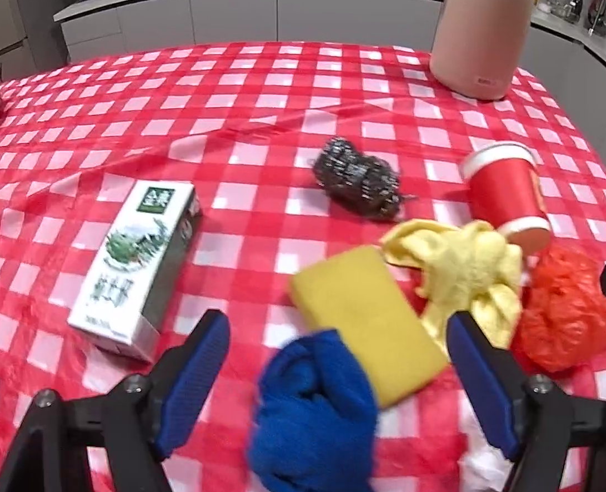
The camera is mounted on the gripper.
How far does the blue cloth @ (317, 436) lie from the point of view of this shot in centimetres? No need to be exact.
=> 14
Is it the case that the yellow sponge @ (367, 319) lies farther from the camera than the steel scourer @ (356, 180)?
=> no
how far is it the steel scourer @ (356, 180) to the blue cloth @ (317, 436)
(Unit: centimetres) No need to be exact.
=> 18
